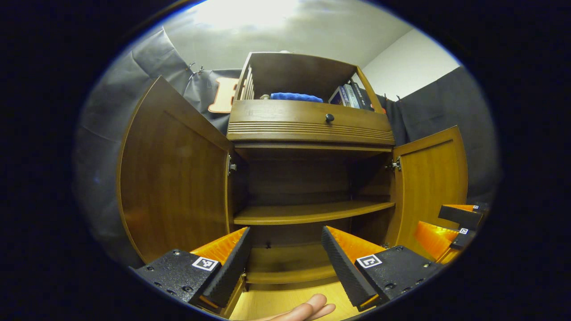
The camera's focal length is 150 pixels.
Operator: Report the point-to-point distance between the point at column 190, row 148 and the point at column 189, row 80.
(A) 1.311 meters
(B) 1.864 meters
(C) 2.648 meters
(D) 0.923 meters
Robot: D
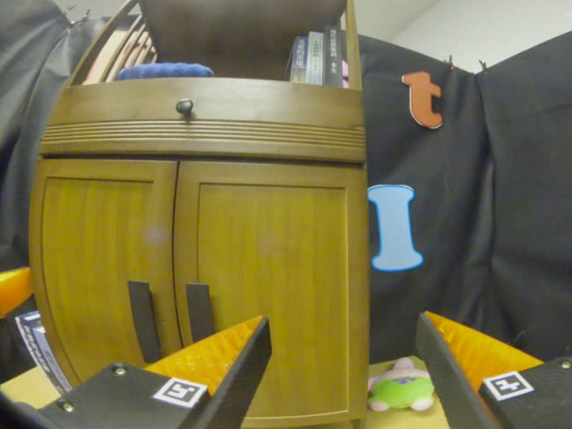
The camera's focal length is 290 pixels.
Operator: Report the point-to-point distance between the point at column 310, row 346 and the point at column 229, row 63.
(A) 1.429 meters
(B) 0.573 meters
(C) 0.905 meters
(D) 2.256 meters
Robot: C
